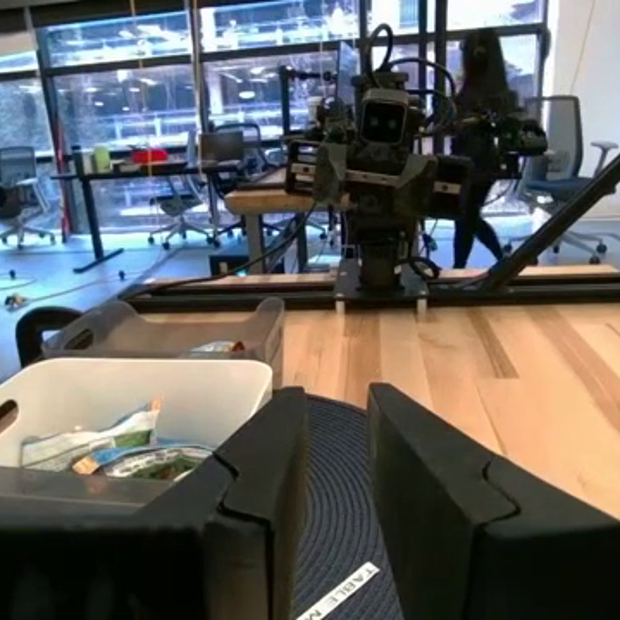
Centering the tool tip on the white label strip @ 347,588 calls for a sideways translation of 0.022 m right.
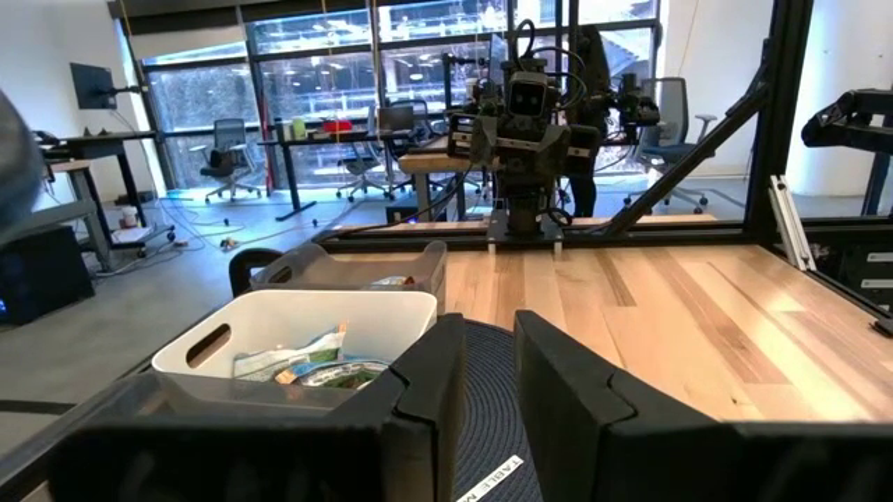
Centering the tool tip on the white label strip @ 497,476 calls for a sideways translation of 0.022 m right.
